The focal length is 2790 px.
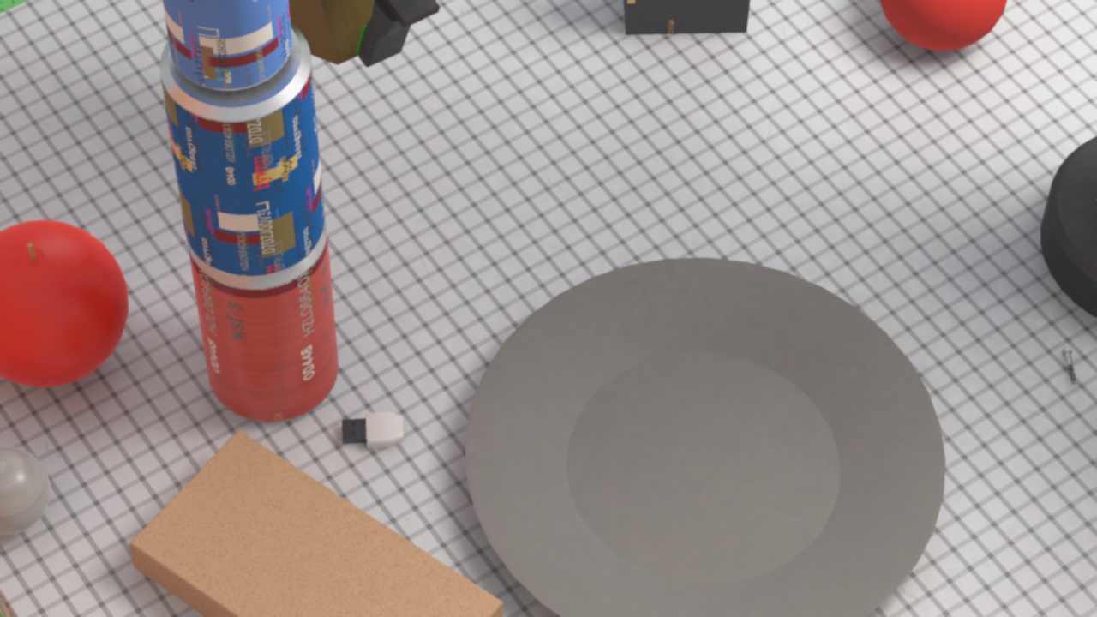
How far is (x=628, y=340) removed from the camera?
1418mm

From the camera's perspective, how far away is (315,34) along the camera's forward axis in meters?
1.42

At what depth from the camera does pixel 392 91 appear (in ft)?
5.00

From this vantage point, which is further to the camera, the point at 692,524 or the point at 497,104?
the point at 497,104

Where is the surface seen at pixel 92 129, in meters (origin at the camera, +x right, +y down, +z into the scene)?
(-0.247, -0.097, 1.505)

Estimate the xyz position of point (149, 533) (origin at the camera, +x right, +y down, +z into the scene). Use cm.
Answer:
(-19.0, 10.7, 133.0)

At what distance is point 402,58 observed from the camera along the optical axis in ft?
5.04

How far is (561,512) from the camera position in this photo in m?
1.36

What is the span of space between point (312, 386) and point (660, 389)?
0.17m

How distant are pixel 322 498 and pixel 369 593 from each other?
0.190ft

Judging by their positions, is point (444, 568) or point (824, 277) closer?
point (444, 568)

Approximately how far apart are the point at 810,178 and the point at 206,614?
0.41 meters

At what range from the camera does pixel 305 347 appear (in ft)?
4.43

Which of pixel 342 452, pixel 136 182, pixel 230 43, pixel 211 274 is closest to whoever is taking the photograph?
pixel 230 43

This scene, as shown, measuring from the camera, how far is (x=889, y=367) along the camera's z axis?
1.40 meters

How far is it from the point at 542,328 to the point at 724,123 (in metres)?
0.18

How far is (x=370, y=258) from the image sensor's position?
4.779 ft
